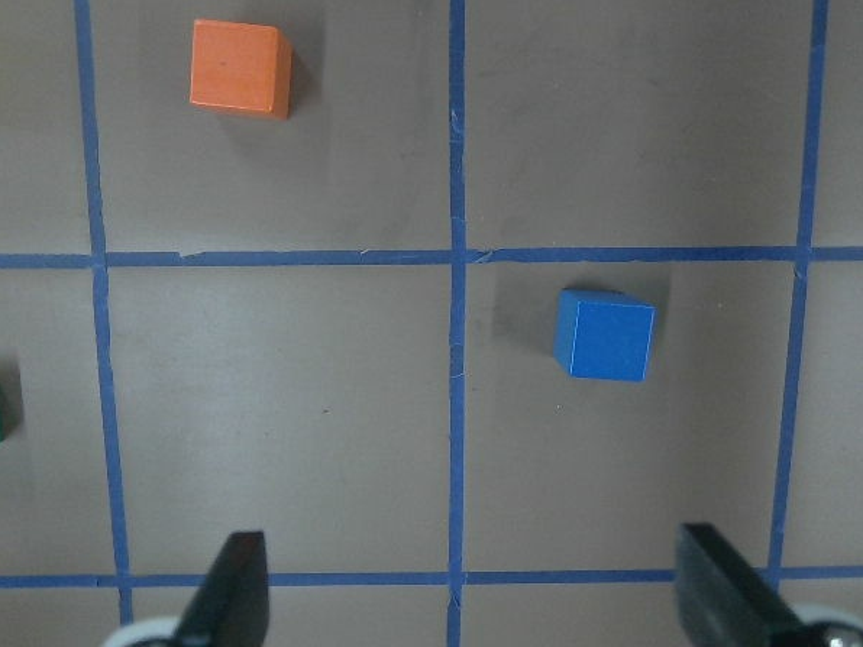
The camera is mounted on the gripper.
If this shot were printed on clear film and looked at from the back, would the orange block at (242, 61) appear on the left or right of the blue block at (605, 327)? Right.
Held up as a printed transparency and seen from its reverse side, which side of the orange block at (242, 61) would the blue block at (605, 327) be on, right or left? Left.
